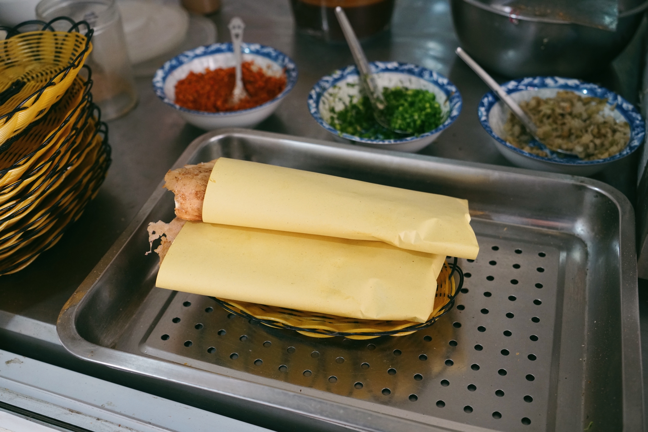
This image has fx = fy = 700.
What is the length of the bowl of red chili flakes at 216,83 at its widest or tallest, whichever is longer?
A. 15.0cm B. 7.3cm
A
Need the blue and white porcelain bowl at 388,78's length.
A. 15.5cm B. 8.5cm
A
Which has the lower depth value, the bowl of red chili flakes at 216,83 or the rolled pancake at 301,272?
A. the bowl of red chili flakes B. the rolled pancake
B
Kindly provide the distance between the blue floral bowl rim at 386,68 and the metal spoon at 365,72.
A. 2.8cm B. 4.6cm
A
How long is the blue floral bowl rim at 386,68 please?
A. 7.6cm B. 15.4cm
B
